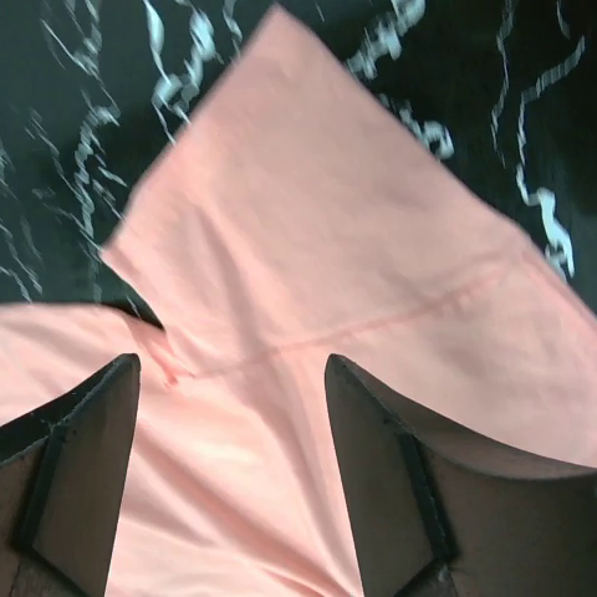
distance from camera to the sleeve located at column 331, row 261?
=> 281 mm
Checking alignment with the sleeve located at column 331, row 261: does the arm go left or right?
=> right
